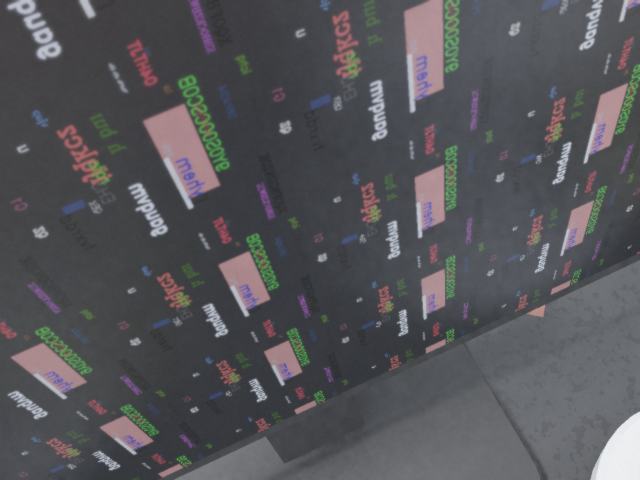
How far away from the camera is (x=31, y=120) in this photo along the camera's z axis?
0.174 metres

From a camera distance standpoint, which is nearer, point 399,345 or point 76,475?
point 76,475

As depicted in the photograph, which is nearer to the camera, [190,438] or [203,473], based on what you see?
[190,438]

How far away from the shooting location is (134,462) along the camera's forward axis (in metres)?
0.345

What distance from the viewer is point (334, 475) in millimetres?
452

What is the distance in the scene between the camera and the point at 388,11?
0.193m

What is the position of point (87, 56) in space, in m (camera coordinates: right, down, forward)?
(-0.052, -0.041, 0.167)

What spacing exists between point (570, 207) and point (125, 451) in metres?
0.224

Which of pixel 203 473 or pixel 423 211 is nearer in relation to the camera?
pixel 423 211

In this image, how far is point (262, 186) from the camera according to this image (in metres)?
0.227

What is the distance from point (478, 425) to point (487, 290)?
0.135 m

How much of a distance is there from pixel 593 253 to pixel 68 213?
268mm

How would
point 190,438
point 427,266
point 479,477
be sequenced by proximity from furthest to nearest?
1. point 479,477
2. point 190,438
3. point 427,266

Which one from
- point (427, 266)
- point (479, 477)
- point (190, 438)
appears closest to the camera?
point (427, 266)

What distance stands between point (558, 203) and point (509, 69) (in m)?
0.101

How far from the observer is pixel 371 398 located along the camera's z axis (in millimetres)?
474

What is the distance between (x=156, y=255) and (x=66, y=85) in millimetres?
74

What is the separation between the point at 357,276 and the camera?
0.295 metres

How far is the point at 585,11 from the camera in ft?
0.739

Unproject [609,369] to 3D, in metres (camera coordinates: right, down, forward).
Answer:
(0.184, 0.082, 0.472)

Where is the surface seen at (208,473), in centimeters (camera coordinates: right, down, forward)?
(-7.0, 14.6, 46.4)

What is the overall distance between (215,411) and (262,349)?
0.160ft

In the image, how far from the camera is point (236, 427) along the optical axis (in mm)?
362
